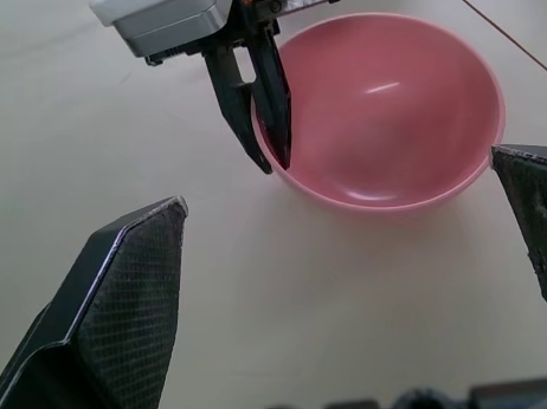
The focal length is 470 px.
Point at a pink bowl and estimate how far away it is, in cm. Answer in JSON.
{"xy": [398, 105], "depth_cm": 28.1}
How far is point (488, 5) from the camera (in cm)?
34.3
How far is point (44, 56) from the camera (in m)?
0.34
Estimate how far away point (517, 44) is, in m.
0.32
